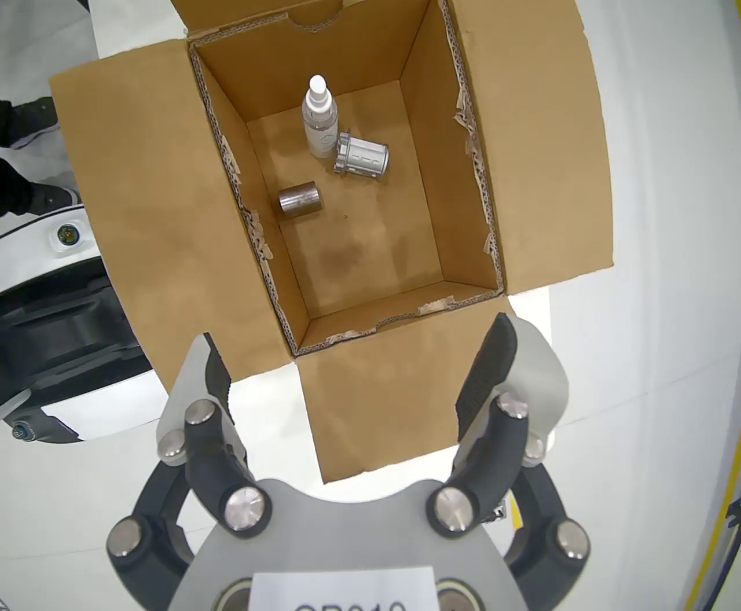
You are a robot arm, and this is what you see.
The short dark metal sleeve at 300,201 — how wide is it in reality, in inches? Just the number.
1.5
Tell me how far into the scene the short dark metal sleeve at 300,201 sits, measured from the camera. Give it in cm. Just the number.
36.3
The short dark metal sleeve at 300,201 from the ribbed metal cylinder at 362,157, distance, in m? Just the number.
0.096
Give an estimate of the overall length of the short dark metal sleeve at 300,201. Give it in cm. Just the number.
5.5
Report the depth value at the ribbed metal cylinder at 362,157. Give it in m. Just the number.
0.349
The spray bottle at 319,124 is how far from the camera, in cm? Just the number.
28.8
